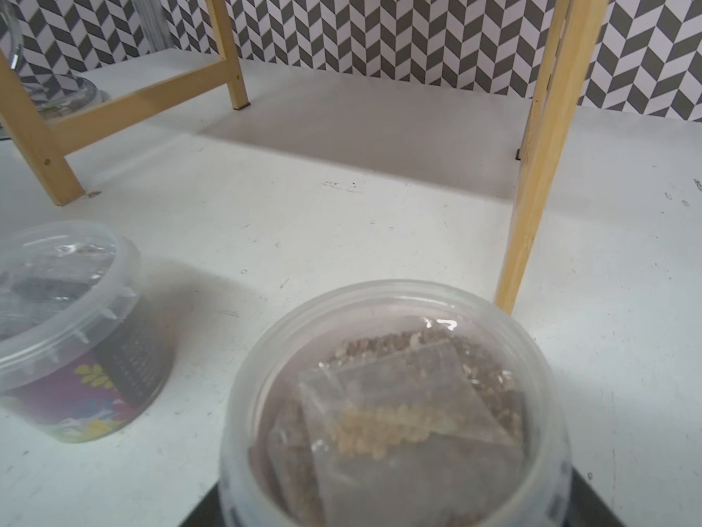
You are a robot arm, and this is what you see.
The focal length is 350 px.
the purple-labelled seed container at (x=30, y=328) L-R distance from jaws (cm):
left by 12.0
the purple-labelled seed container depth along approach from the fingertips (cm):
3.1
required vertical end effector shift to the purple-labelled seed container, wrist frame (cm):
up by 0.7
